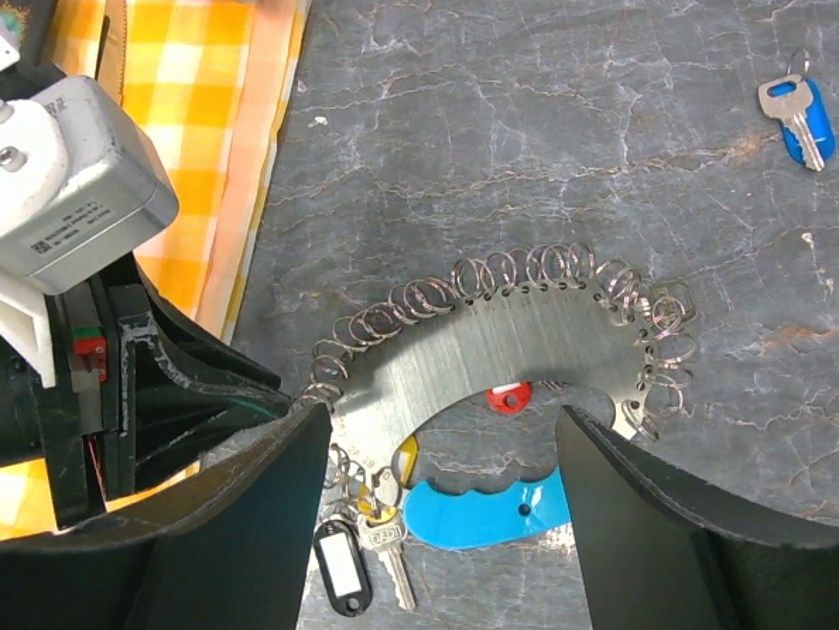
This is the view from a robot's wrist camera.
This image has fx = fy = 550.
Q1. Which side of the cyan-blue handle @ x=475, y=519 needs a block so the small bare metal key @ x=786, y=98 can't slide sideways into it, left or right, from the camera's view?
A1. Right

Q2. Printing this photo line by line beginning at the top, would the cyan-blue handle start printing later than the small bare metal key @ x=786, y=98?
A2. Yes

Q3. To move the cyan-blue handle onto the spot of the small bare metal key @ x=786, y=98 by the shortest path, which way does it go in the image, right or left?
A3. Right

